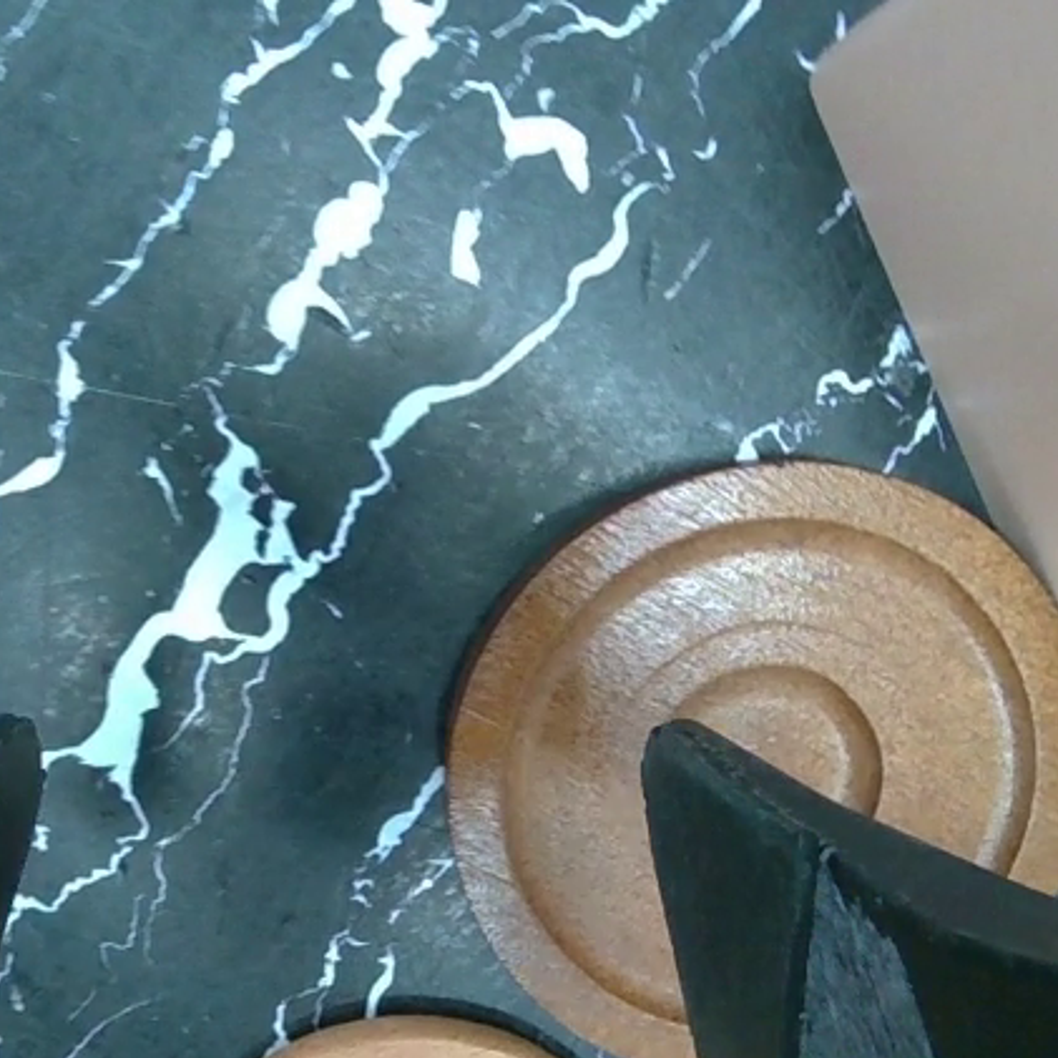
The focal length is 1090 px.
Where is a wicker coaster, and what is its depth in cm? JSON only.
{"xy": [792, 604], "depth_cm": 17.9}
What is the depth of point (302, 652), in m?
0.19
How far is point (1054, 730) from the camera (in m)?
0.18
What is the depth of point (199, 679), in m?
0.19
